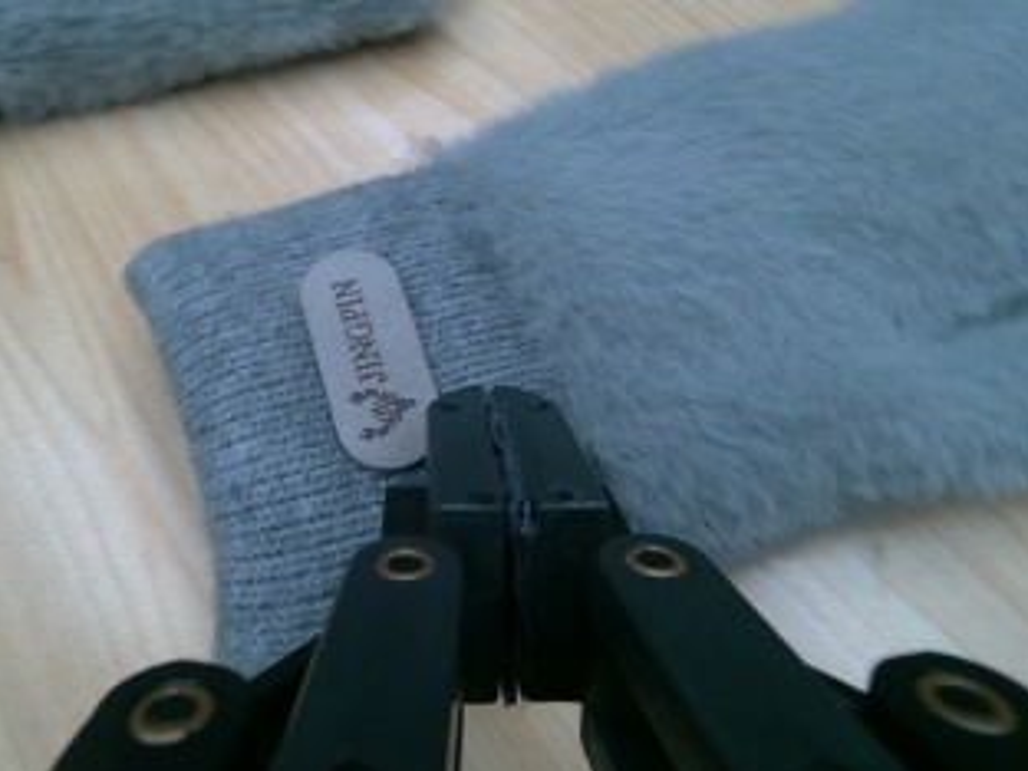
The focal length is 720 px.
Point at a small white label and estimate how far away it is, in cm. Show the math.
Location: (377, 377)
Edges: (320, 373), (418, 345)
Apparent size = sqrt((418 - 320)^2 + (373 - 345)^2) = 102 px
Real size: about 1.7 cm
Distance = focal length * real size / apparent size = 720 * 1.7 / 102 = 12.0 cm
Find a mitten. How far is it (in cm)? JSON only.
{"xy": [775, 248], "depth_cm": 13.3}
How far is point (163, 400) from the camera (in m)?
0.143
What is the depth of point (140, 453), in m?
0.139
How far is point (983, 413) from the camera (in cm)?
11.3
